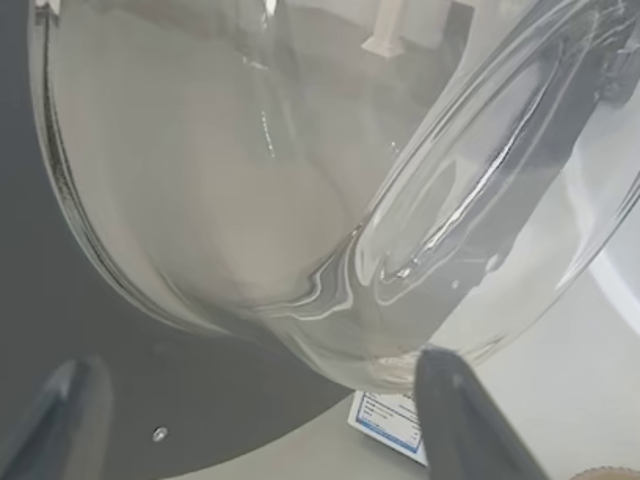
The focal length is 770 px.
In camera coordinates, the surface at (x=603, y=378) has a depth of 58.7 cm.
From the viewpoint of this photo, the surface at (x=214, y=35) is 20.8 cm away.
The picture puts the surface at (x=258, y=112) at a depth of 22.2 cm.
Of the surface at (x=585, y=468) and the surface at (x=69, y=50), the camera is farther from the surface at (x=585, y=468).
The range from the camera to the surface at (x=234, y=11) is 20.6 cm.
The surface at (x=18, y=253) appears at a camera distance of 22.5 cm.
